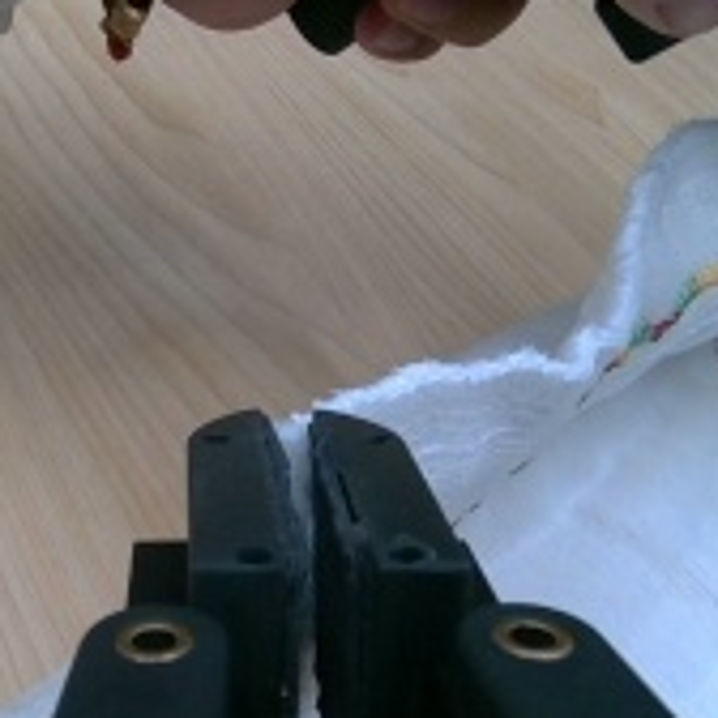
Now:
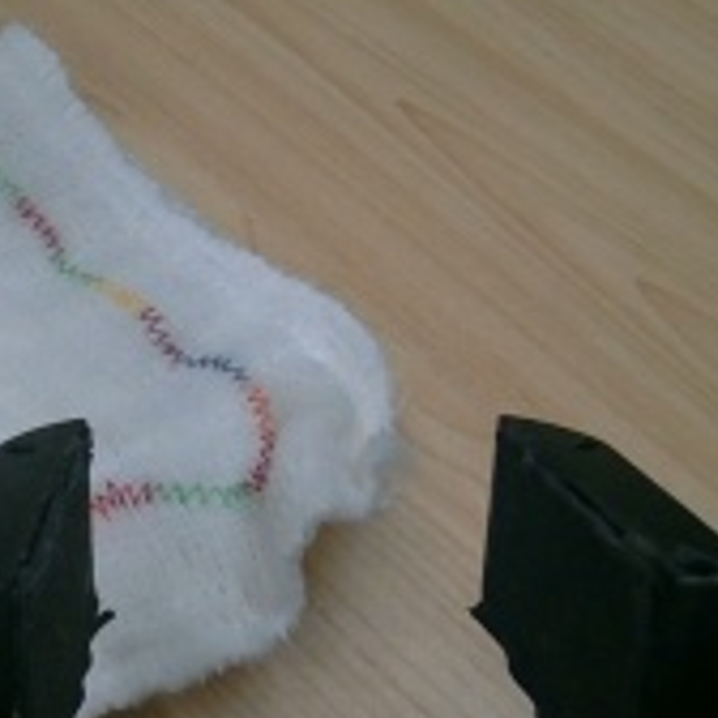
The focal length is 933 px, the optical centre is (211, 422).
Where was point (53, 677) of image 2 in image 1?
on the gripper
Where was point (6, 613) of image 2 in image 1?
on the gripper
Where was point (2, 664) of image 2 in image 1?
on the gripper
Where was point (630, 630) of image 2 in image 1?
on the gripper
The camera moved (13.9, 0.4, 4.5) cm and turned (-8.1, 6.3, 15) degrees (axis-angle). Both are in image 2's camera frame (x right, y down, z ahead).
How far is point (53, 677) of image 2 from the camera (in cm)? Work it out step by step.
Same point in image 1: it moves with the camera, so can't triangulate
Depth ≈ 7.9 cm
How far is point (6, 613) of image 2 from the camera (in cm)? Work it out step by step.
Same point in image 1: it moves with the camera, so can't triangulate
Depth ≈ 6.9 cm
